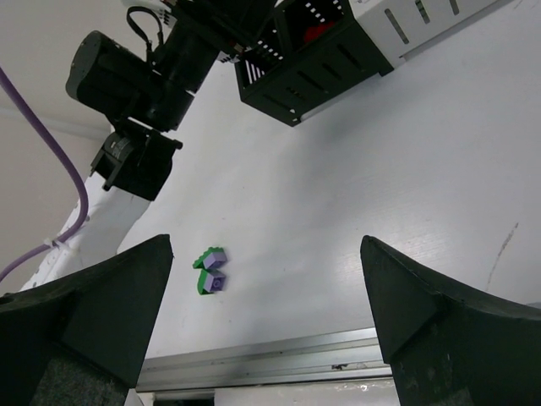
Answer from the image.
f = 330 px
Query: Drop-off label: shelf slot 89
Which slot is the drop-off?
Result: The drop-off is shelf slot 89.
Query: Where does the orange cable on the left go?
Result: The cable on the left is purple, not orange, and it curves down along the left edge.
Query: Depth to the point located at (270, 362), please. [inches] Roughly is fine.
Result: Roughly 22 inches
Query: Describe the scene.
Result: A pale tabletop holds a few small green and purple blocks, with a black slotted bin and a white slotted bin at the top. A black robot arm reaches in from the upper left, near a purple cable. Two dark gripper fingers frame the bottom corners, and a metal strip runs along the table's near edge.
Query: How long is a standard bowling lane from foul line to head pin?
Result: It is 60 feet, or about 18.3 metres.
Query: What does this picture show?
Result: A gripper's view of a pale table with small green and purple blocks, slotted bins and a black robot arm.
